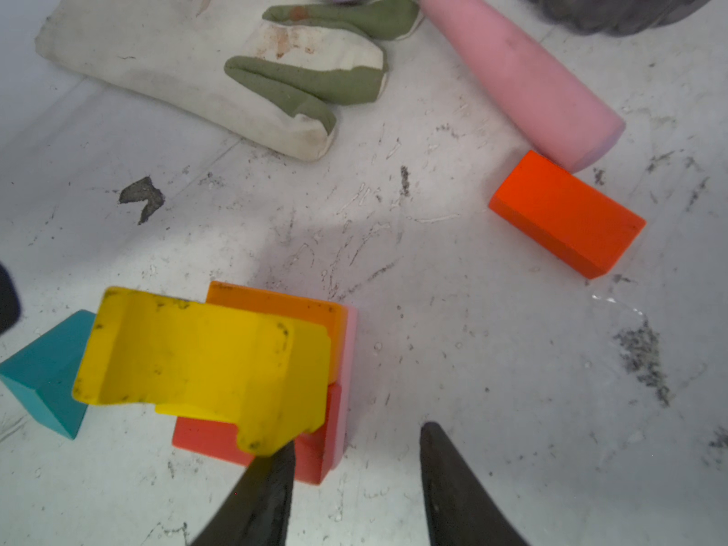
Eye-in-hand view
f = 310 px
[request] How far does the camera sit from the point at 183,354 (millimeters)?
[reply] Close to 80 millimeters.
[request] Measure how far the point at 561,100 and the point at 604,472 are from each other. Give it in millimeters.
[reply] Roughly 133 millimeters in a straight line.
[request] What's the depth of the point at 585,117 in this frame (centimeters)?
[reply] Depth: 11.8 centimeters.
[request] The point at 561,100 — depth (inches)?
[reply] It's roughly 4.8 inches from the lens.
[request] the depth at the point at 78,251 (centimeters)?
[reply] 17.8 centimeters or so.
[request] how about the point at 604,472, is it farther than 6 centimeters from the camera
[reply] Yes
